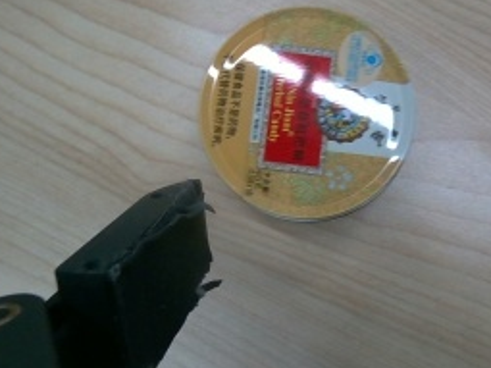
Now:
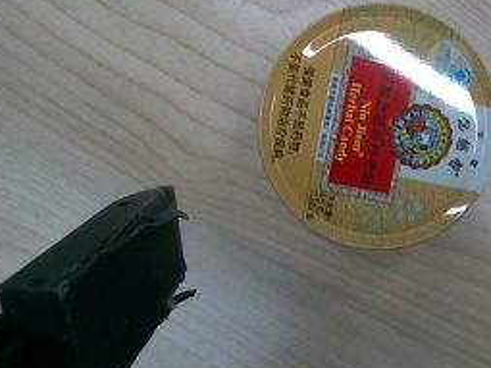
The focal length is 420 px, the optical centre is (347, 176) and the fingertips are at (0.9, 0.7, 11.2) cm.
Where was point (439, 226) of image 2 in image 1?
[370, 192]
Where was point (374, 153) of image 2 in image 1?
[302, 131]
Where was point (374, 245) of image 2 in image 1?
[310, 215]
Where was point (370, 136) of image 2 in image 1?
[297, 117]
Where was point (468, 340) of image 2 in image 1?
[426, 318]
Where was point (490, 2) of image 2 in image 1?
[404, 8]
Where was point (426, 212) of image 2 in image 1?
[355, 181]
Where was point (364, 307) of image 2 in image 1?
[319, 292]
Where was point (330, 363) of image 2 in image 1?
[290, 352]
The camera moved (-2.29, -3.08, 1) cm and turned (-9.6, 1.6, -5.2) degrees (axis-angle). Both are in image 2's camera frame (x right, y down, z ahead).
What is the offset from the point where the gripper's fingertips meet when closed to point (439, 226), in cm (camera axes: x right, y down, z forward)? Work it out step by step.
In image 1: (370, 192)
Lens distortion: small
With the camera's turn undone = (370, 192) rotated by (9.6, -1.6, 5.2) degrees = (360, 123)
Shift in y = 123 - 226 = -103 px
Pixels from centre = 123 - 176 = -53 px
Depth = (focal length * move down - pixels from centre * move ahead) / shift = (420 * (-3.08) - (-53) * 1) / (-103) = (-1293.6 - (-53)) / (-103) = -1240.6 / (-103) = 12.0 cm
Right of the camera = (x - centre x) * depth / focal length = (439 - 347) * 12.0 / 420 = 2.6 cm
Down from the camera = (y - centre y) * depth / focal length = (226 - 176) * 12.0 / 420 = 1.4 cm
From the fingertips = (right, down, depth) - fingertips = (2.6, 1.4, 12.0) - (0.9, 0.7, 11.2) = (1.7, 0.7, 0.8) cm
Between the fingers? yes
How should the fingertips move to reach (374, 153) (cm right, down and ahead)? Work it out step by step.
In image 1: (302, 131)
Lens distortion: small
With the camera's turn undone = (302, 131) rotated by (9.6, -1.6, 5.2) degrees = (296, 53)
Shift in y = 53 - 153 = -100 px
Pixels from centre = 53 - 176 = -123 px
Depth = (focal length * move down - pixels from centre * move ahead) / shift = (420 * (-3.08) - (-123) * 1) / (-100) = (-1293.6 - (-123)) / (-100) = -1170.6 / (-100) = 11.7 cm
Right of the camera = (x - centre x) * depth / focal length = (374 - 347) * 11.7 / 420 = 0.8 cm
Down from the camera = (y - centre y) * depth / focal length = (153 - 176) * 11.7 / 420 = -0.6 cm
From the fingertips = (right, down, depth) - fingertips = (0.8, -0.6, 11.7) - (0.9, 0.7, 11.2) = (-0.1, -1.3, 0.5) cm
Between the fingers? maybe
